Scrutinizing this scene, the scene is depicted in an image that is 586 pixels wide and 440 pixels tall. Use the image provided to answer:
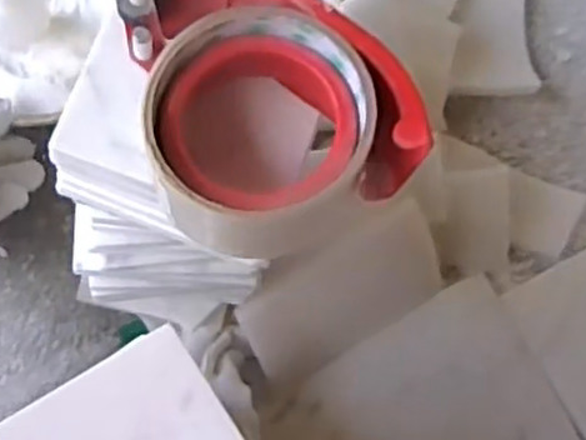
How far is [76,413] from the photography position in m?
0.274

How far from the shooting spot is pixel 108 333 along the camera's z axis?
57.5 centimetres

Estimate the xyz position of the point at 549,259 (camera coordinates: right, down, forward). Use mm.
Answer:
(186, 32, 648)

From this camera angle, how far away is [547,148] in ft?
2.226

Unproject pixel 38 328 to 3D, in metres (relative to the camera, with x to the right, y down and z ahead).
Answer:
(-0.185, 0.078, 0.575)

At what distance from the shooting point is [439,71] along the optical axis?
665 mm

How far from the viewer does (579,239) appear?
25.60 inches

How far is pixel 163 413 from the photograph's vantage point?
0.917 feet

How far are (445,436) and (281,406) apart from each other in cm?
11.5

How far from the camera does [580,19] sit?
2.375ft

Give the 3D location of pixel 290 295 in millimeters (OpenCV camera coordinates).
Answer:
(-4, 52, 554)

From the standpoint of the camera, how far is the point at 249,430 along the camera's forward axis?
1.689 feet

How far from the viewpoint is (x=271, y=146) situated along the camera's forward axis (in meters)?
0.356

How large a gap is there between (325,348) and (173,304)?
0.113 meters
